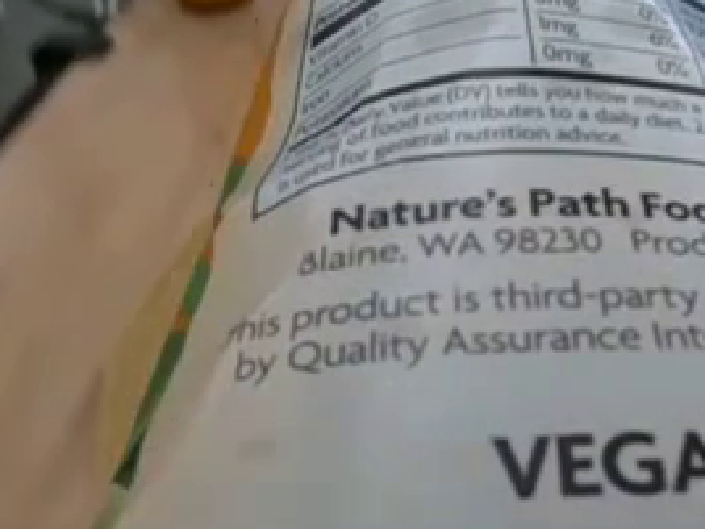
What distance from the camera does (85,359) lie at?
44.7cm

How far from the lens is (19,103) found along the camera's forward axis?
0.633 meters

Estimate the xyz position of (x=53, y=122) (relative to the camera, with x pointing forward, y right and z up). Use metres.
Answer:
(0.609, -0.200, 0.096)

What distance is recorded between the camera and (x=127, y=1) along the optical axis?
2.418 ft

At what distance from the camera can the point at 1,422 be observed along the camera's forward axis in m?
0.424

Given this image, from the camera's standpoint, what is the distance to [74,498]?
0.388 metres

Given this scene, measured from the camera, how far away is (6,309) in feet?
1.576

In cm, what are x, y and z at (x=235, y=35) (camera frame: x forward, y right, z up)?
(67.7, -8.7, 17.6)

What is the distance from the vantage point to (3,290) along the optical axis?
491 millimetres

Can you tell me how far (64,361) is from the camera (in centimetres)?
44.7

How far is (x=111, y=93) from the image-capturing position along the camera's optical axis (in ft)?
2.072

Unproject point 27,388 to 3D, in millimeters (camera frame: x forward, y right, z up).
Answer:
(437, -157, -61)
